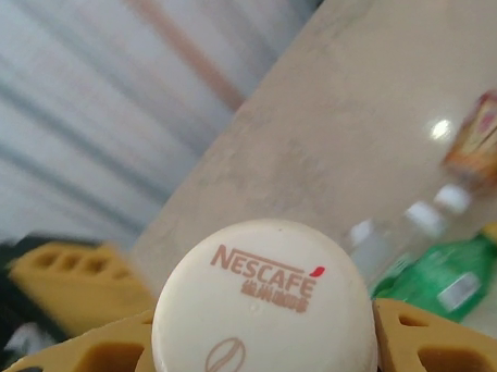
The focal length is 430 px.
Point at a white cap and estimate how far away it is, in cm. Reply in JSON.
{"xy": [263, 338], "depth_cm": 5.8}
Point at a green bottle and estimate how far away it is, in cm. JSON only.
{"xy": [447, 281], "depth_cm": 36.3}
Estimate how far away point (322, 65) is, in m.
0.695
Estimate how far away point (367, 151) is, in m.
0.555
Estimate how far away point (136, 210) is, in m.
0.768
